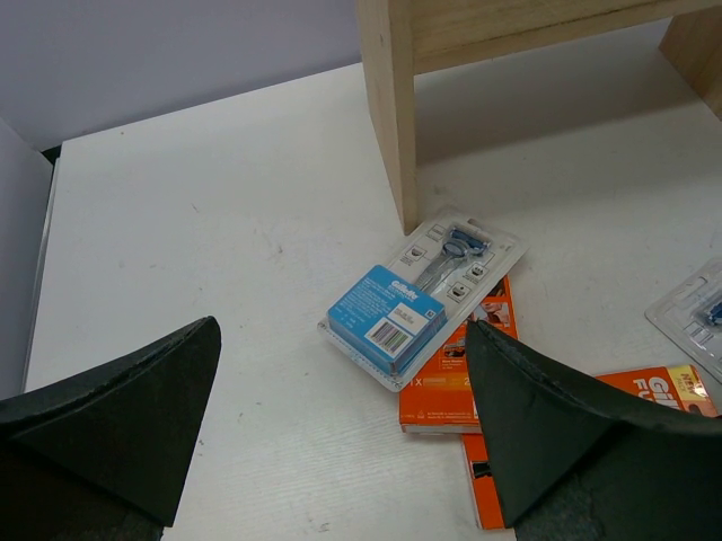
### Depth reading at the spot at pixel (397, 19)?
27.4 centimeters.

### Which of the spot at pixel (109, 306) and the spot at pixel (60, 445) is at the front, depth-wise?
The spot at pixel (60, 445).

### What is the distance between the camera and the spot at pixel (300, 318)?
45.1 centimeters.

